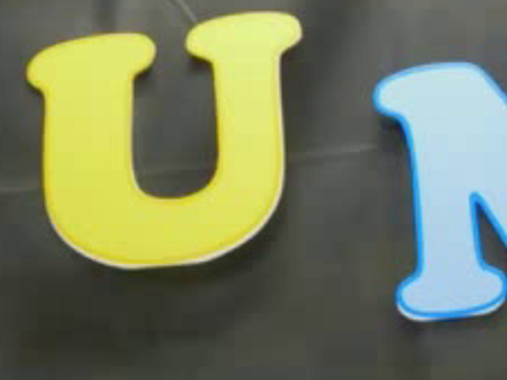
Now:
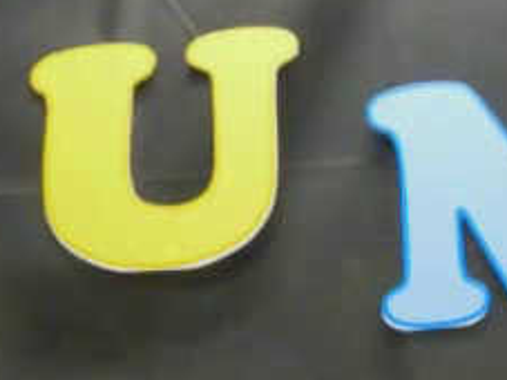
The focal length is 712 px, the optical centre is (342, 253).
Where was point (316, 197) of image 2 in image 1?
[324, 186]
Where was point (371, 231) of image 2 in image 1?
[383, 219]
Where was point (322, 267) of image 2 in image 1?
[334, 257]
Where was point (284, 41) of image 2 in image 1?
[287, 26]
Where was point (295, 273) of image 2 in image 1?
[306, 265]
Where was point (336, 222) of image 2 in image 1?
[346, 211]
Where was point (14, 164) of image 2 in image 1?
[15, 161]
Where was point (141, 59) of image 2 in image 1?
[141, 49]
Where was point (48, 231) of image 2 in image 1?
[50, 228]
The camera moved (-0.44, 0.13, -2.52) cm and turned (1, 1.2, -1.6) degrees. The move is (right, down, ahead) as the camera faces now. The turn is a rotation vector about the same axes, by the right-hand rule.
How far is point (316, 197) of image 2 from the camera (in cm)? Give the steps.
Match in image 1: (324, 186)
Lens distortion: too large to triangulate
Depth by eye ≈ 82.4 cm
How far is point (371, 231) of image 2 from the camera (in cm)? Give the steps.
Match in image 1: (383, 219)
Lens distortion: small
With the camera's turn undone = (383, 219) rotated by (-1, -1.2, 1.6) degrees = (369, 232)
Parallax in x = 369 − 371 = -2 px, too small to triangulate
Depth by eye ≈ 81.6 cm
